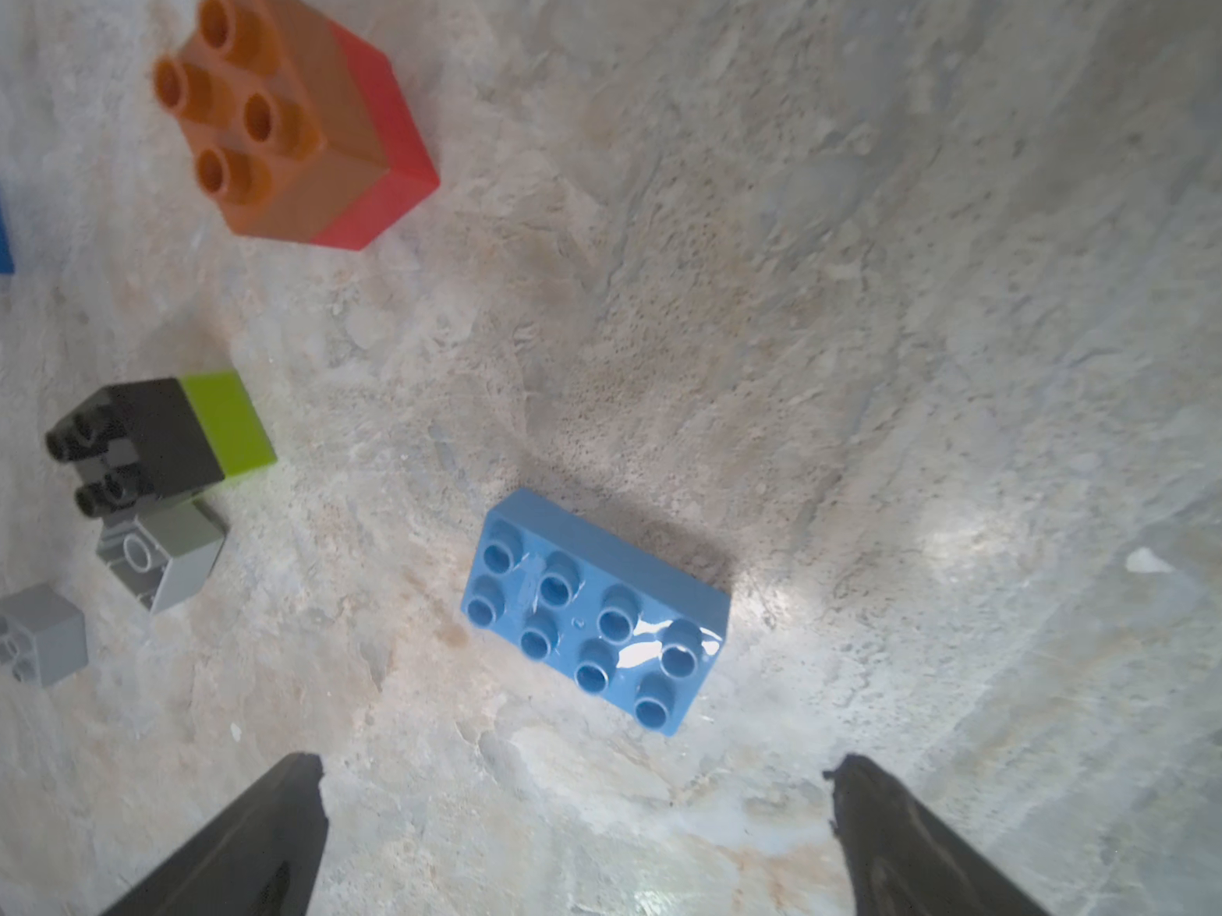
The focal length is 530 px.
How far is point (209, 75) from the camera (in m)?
0.105
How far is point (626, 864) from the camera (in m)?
0.178
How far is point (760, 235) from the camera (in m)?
0.114
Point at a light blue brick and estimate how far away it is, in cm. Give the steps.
Pixel: (593, 613)
Endpoints: (477, 551), (709, 674)
Span in the image = sqrt((709 - 477)^2 + (674 - 551)^2) = 263 px
True span ≈ 6.4 cm
Depth = focal length * true span / span in the image = 530 * 6.4 / 263 = 12.9 cm
